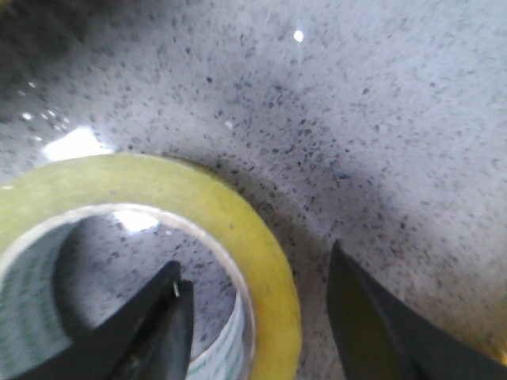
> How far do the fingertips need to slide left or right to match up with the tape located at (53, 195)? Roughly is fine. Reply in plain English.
The left-right offset of the tape located at (53, 195) with respect to the end effector is 2in to the left.
